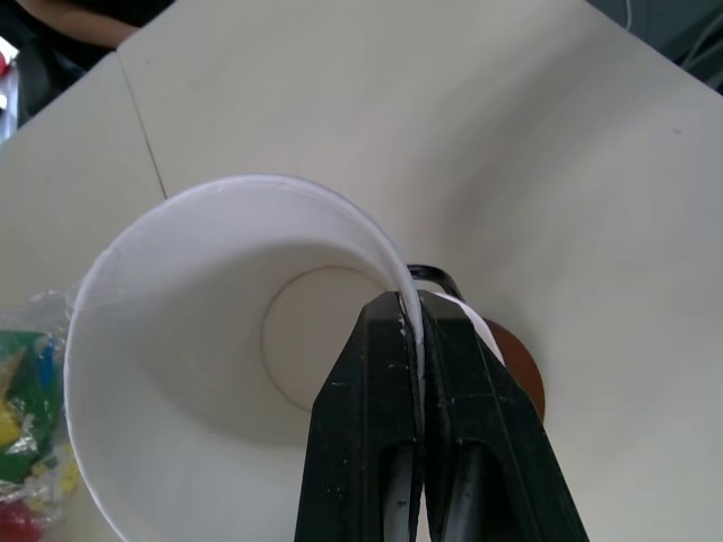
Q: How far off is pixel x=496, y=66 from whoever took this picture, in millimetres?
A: 330 mm
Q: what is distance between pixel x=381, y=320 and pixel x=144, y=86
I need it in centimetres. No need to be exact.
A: 52 cm
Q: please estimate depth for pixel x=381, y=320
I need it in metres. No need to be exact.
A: 0.08 m
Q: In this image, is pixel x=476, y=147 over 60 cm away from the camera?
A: no
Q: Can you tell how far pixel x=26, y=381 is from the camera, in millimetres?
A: 332 mm
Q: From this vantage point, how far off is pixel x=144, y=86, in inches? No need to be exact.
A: 19 in
